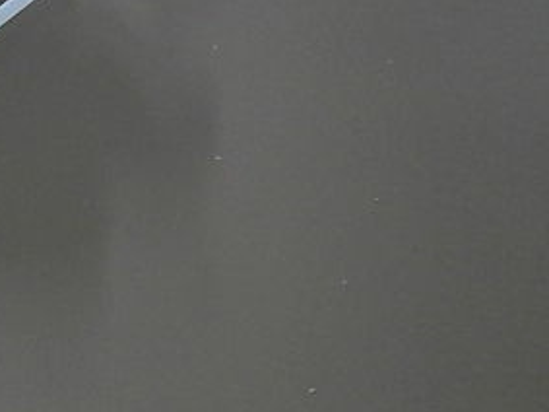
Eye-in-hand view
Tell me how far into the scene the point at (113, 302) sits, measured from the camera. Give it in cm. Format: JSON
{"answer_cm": 39.5}
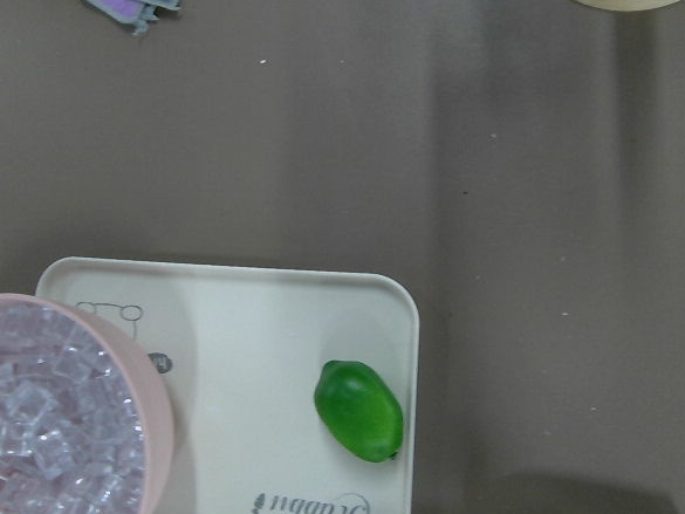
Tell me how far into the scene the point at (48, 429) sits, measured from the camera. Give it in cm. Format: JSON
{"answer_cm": 37.7}
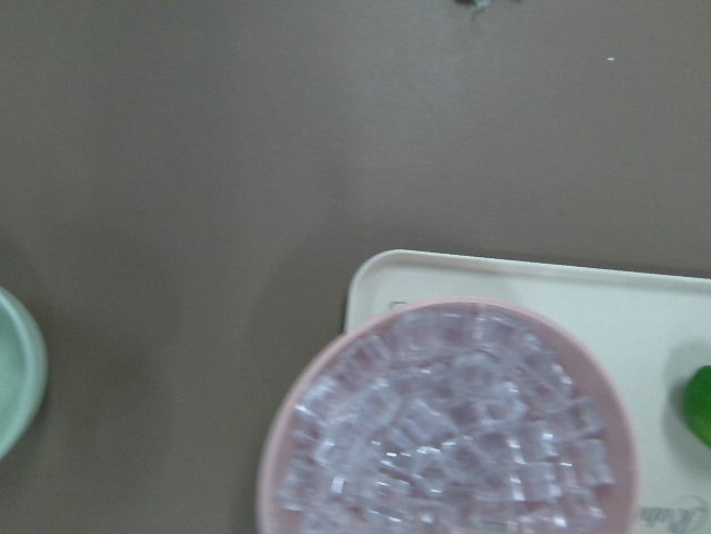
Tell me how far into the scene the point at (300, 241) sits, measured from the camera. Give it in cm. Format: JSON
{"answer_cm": 36.2}
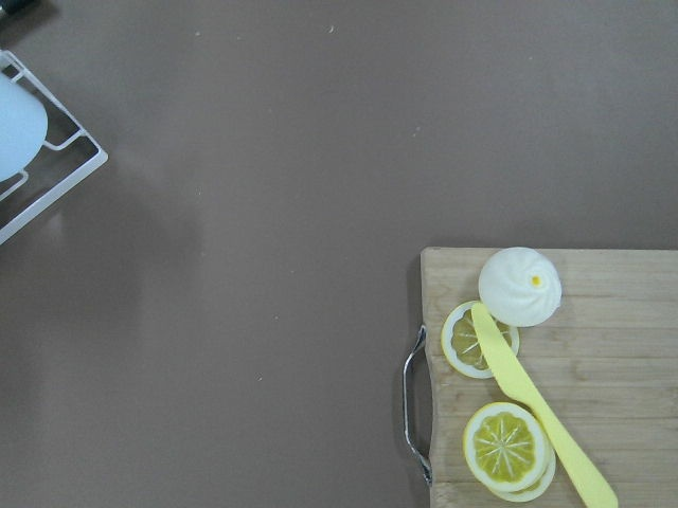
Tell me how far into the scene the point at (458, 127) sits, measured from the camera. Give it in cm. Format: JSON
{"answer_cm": 42.5}
